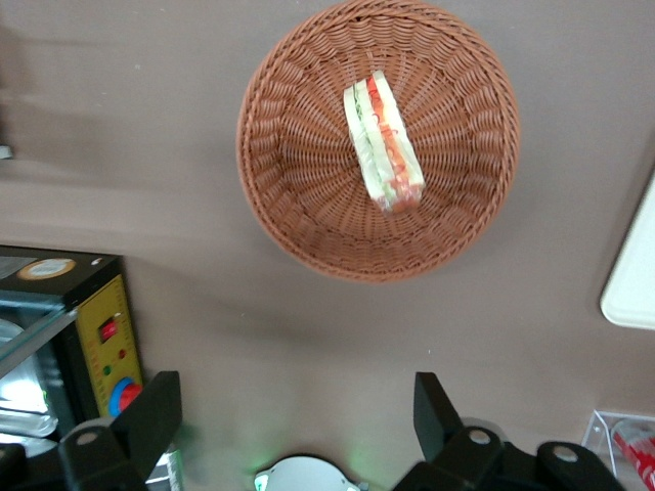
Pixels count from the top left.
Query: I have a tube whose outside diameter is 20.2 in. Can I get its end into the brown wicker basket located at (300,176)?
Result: no
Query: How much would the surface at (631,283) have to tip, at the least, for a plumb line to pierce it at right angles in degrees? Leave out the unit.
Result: 2
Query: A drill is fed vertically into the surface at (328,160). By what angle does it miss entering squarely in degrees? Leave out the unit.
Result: 6
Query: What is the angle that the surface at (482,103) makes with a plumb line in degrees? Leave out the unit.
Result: 29
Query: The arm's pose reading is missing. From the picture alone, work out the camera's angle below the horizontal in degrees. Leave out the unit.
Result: 66
